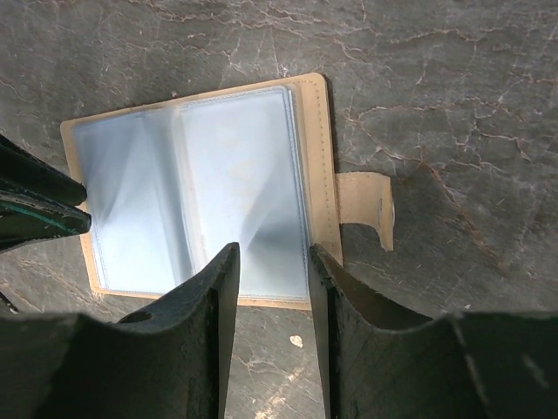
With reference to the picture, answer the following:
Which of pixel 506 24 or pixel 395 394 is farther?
pixel 506 24

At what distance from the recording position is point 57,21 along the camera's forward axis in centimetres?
18.3

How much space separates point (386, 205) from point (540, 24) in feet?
0.249

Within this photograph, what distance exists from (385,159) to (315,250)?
0.046 m

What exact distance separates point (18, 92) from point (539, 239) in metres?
0.280

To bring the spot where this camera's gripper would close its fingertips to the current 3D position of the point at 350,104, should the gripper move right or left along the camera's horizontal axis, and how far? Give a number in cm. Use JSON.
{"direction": "right", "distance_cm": 3.1}

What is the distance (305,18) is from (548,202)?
11.3 cm

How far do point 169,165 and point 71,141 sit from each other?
0.244ft

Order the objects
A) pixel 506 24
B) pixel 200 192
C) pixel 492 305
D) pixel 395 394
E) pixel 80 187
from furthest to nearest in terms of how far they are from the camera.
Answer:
pixel 80 187, pixel 200 192, pixel 492 305, pixel 506 24, pixel 395 394

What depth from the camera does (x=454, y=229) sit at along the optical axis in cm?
13.2

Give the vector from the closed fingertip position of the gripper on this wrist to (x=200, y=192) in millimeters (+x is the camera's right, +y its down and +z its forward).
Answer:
(-35, -26, 16)

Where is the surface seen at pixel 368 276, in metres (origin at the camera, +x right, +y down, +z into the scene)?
(0.040, 0.029, 0.149)

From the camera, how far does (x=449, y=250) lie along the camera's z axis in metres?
0.134

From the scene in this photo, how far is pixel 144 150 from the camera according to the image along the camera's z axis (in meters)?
0.172

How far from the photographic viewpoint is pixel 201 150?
6.31 inches

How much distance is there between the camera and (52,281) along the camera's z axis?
239 mm

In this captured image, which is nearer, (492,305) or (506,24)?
(506,24)

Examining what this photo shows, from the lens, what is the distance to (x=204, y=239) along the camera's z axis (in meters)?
0.170

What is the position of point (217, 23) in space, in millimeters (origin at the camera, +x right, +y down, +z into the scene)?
(-26, -82, 149)

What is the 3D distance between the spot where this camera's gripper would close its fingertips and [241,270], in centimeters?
2.6

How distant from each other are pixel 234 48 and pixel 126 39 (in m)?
0.062

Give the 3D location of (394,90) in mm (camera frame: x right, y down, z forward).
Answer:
(44, -45, 129)

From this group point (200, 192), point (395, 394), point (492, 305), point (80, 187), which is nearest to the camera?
point (395, 394)

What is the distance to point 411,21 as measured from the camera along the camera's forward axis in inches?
4.78

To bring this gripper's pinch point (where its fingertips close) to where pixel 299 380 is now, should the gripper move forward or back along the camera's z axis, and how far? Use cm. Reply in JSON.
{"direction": "forward", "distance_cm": 2.7}

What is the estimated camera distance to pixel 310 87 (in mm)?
138

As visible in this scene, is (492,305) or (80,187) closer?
(492,305)
